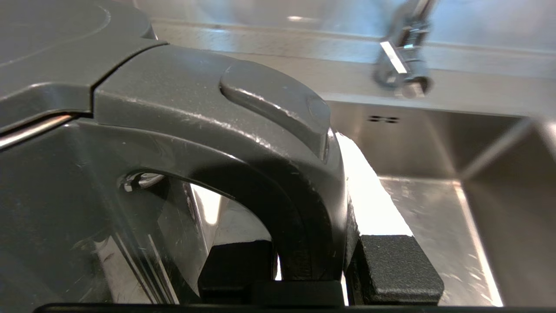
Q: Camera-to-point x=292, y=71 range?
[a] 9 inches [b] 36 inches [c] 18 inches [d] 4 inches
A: [c] 18 inches
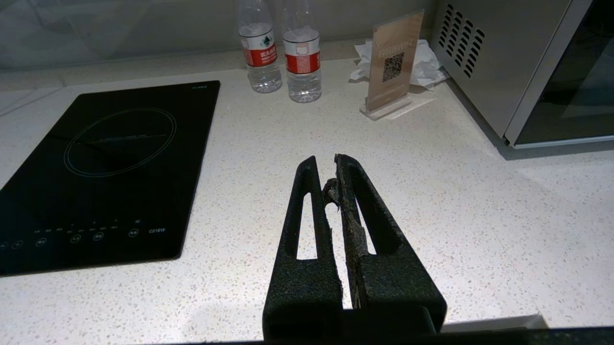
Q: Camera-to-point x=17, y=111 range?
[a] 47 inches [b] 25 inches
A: [b] 25 inches
